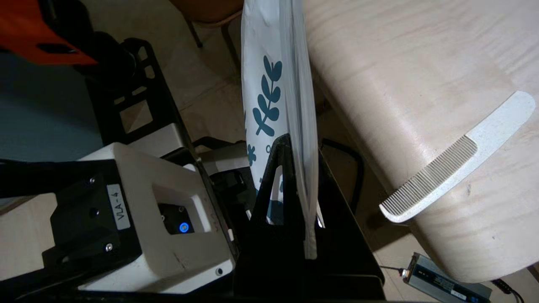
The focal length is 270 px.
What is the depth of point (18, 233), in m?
1.24
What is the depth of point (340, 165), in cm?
101.7
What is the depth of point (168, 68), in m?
1.30
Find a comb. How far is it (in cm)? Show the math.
Pixel: (459, 157)
Edges: (449, 146), (471, 172)
Size in pixels = √((471 - 449)² + (172 - 146)²) = 34 px
Actual size ≈ 2.9 cm
Distance = focal length · actual size / size in pixels = 270 · 2.9 / 34 = 23.0 cm
